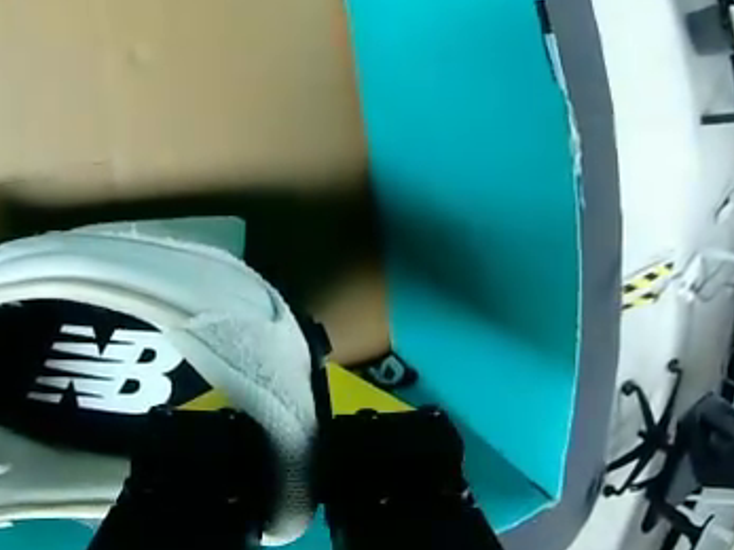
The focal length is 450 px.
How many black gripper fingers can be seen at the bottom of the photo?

Two black gripper fingers can be seen.

From where this photo was taken, how far away is the spot at pixel (603, 496)? No need to be exact.

71 inches

From this vantage point, how far off is the teal shoebox near (445, 68)? No need to be exact.

6 inches

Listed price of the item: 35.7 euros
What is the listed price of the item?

The listed price is 35.7 euros.

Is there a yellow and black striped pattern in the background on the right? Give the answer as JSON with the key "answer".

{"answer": "yes"}

Depth check: is the spot at pixel (185, 17) in front of the spot at pixel (115, 286) from the camera's point of view?

no

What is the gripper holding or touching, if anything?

The gripper is holding the heel of a white shoe.

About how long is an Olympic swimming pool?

50 metres

